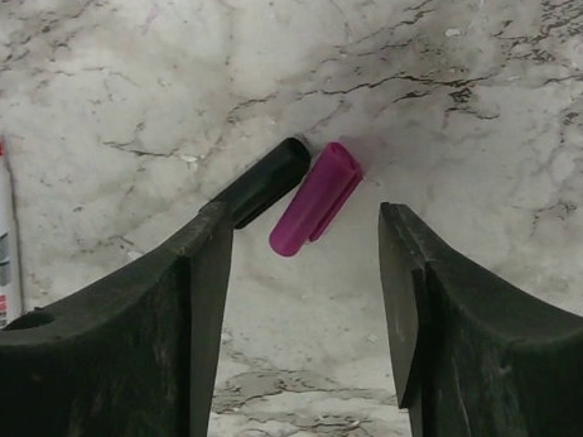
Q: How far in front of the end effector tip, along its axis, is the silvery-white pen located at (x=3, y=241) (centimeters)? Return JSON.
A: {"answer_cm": 2.5}
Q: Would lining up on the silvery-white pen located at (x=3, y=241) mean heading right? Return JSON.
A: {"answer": false}
